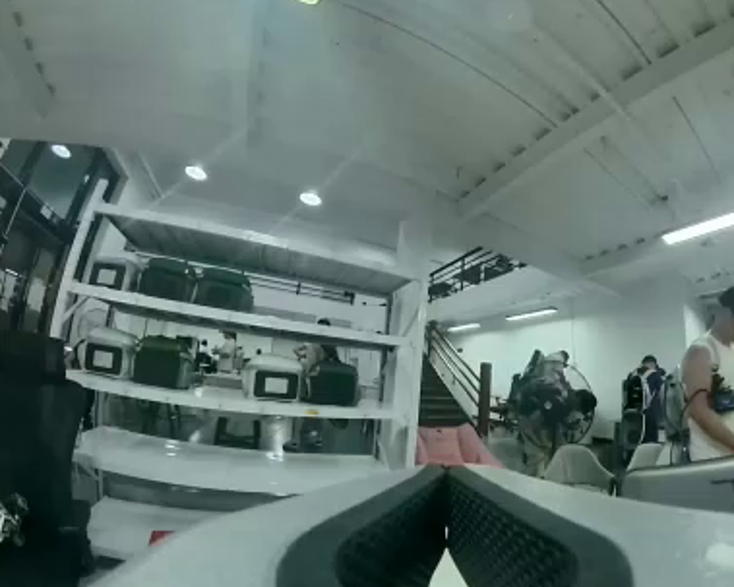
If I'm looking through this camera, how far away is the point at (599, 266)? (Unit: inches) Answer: 121.4 in
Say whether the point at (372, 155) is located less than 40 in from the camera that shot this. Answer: no
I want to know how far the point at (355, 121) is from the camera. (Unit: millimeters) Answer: 2067 mm
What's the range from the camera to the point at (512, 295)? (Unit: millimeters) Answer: 4760 mm
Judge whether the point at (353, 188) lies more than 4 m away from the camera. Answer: no
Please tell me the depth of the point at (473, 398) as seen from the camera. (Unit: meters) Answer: 5.153 m
